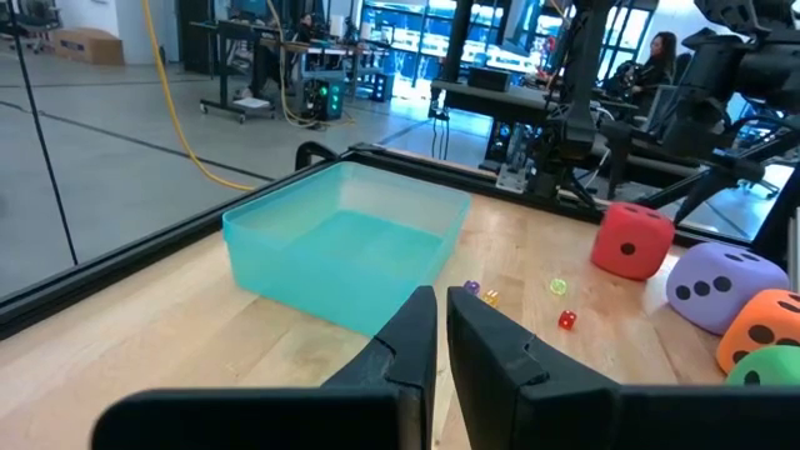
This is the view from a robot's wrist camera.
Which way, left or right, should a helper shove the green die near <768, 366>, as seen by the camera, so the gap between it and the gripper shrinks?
left
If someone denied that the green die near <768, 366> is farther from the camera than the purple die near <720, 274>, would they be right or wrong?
right
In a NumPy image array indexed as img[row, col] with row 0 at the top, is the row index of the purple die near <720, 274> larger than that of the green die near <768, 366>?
no
